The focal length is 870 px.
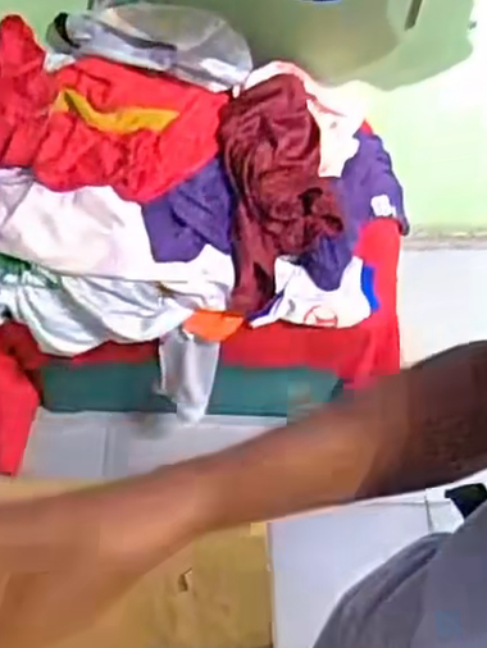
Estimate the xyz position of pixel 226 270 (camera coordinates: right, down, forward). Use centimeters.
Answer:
(-2.6, -7.9, 128.9)

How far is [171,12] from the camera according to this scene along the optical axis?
1304 mm

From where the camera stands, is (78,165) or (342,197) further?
(342,197)

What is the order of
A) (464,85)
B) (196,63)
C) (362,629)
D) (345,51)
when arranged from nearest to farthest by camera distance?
(362,629) → (196,63) → (345,51) → (464,85)

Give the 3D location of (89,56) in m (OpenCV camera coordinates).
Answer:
(-0.237, -0.411, 1.322)

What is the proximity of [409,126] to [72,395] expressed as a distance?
0.841 metres

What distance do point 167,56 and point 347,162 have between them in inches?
13.99

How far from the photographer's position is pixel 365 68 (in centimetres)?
155.9

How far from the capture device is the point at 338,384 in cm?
153.3

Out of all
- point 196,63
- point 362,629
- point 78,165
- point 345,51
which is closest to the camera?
point 362,629

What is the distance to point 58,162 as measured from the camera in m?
1.213

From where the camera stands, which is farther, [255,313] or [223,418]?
[223,418]

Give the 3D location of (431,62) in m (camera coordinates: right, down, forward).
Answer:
(0.346, -0.484, 1.597)

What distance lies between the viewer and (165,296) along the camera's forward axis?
1.265 meters

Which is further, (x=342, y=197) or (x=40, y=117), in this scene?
(x=342, y=197)

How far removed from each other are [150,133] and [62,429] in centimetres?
63.7

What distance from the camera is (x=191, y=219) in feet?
4.148

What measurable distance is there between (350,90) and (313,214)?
1.156ft

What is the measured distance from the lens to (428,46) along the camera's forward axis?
155.4cm

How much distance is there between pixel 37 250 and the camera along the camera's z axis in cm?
122.0

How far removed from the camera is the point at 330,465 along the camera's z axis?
0.462m

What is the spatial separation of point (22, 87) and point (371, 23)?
58.3 centimetres

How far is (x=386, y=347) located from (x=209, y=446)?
453 millimetres
